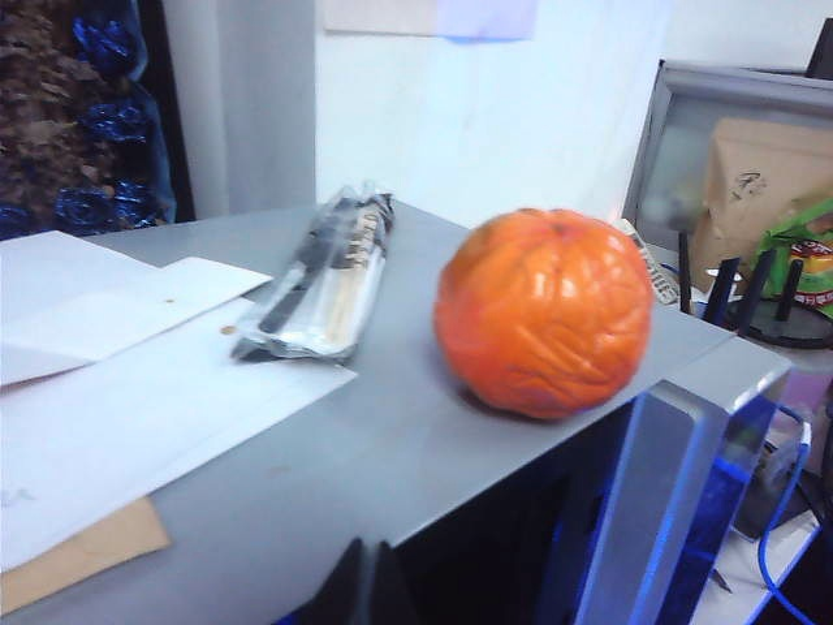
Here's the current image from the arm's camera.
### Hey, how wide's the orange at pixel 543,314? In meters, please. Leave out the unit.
0.072

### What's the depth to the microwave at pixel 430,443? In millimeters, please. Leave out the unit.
199

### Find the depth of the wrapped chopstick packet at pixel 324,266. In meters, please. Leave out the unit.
0.306

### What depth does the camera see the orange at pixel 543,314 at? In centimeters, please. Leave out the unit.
18.1

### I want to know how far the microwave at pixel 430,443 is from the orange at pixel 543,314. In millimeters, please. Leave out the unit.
59

